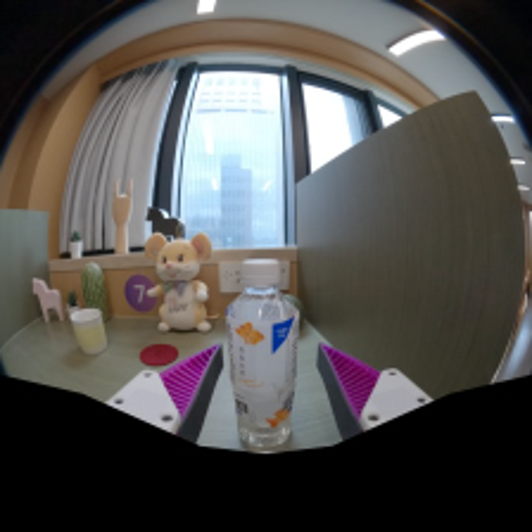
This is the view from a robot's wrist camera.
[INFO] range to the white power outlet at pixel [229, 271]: 594 millimetres.
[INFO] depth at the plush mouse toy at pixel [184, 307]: 486 millimetres.
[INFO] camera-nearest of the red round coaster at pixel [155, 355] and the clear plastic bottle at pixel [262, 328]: The clear plastic bottle.
